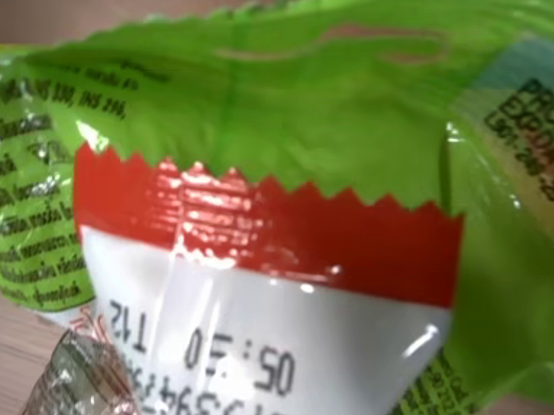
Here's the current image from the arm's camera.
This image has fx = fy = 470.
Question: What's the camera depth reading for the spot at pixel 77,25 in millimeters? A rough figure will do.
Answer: The camera sees the spot at pixel 77,25 at a depth of 263 millimeters.

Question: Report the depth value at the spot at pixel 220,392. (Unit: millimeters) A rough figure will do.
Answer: Measured from the camera, the spot at pixel 220,392 is 62 millimeters away.

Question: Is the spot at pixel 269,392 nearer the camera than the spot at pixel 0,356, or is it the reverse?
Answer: Of the spot at pixel 269,392 and the spot at pixel 0,356, the camera is closer to the spot at pixel 269,392.

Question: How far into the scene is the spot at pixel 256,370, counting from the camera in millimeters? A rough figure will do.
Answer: The range from the camera to the spot at pixel 256,370 is 61 millimeters.

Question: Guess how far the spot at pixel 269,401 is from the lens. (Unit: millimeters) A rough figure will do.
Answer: The estimated depth of the spot at pixel 269,401 from the camera is 61 millimeters.

